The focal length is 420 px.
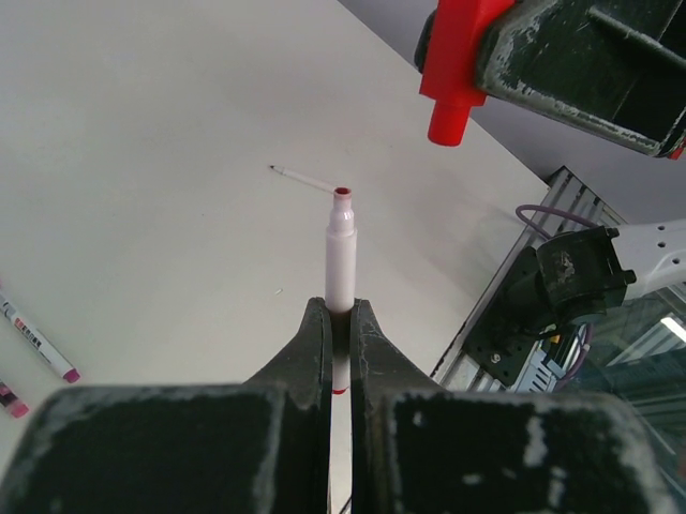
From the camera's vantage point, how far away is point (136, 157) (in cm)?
43.8

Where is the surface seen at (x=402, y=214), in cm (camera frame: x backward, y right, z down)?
(-53.1, 7.1, -5.5)

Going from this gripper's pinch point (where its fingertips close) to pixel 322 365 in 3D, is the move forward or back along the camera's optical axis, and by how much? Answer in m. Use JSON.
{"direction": "back", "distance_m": 0.060}

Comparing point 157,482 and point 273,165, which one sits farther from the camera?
point 273,165

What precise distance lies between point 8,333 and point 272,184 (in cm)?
28.1

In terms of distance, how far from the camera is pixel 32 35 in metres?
0.461

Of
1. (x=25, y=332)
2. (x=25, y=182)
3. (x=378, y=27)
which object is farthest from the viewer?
(x=378, y=27)

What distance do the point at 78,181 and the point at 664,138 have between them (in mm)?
457

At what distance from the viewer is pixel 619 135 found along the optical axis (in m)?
0.118

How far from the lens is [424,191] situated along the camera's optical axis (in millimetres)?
563

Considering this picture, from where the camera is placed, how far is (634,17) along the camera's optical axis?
0.107 m

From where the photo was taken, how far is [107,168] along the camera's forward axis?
0.422 meters

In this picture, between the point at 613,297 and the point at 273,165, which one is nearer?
the point at 613,297

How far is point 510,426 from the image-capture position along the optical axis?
0.033 metres

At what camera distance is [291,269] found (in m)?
0.444

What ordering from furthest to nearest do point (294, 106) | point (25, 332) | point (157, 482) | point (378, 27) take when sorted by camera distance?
point (378, 27)
point (294, 106)
point (25, 332)
point (157, 482)

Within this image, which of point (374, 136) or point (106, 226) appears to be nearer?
point (106, 226)

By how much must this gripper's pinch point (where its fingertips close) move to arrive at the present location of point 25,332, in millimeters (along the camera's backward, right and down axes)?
(-180, -254, 41)

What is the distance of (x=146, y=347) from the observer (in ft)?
1.190

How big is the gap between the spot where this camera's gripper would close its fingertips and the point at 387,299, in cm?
32.4

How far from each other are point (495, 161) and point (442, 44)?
59.5 cm

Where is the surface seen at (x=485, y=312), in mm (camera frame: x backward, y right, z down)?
(-502, 167, 65)

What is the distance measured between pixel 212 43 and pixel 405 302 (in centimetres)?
42.2

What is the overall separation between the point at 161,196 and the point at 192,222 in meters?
0.042

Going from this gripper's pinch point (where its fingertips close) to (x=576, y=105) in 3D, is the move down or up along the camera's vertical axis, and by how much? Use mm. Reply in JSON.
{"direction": "up", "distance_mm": 60}

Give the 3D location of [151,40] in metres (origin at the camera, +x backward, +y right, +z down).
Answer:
(-0.516, -0.243, -0.272)
